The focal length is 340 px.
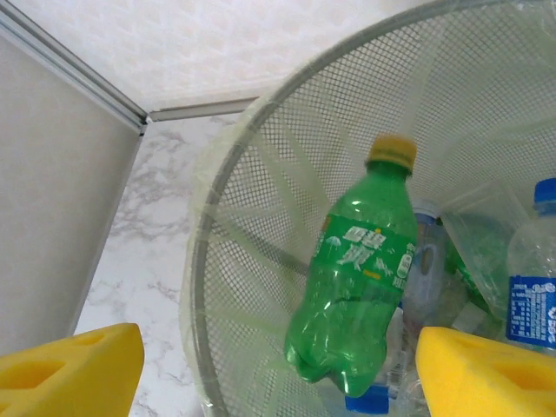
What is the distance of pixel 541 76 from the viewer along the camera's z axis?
18.5 cm

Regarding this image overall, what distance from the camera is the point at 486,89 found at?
0.688ft

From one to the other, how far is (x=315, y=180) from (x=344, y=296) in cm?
11.4

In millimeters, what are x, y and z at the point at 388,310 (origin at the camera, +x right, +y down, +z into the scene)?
(52, 47, 161)

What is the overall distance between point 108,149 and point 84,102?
104 millimetres

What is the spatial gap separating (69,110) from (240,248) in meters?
0.626

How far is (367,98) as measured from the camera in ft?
0.725

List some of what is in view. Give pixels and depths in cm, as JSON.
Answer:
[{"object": "green bottle", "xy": [360, 279], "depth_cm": 16.0}, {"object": "blue-capped bottle", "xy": [531, 286], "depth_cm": 21.2}]

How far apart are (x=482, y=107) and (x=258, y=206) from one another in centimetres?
16.2

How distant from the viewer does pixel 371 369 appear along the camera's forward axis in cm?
15.9

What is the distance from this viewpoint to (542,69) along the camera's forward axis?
0.597ft

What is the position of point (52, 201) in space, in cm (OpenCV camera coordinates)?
(-42.1, -1.9, 63.4)

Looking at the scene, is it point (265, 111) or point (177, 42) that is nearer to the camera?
point (265, 111)

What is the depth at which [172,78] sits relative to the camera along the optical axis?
63.0 centimetres

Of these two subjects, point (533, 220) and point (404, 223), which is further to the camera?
point (533, 220)

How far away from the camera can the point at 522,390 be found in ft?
0.198

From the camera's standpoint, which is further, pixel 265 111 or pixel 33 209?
pixel 33 209

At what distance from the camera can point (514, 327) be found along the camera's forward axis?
0.218 metres
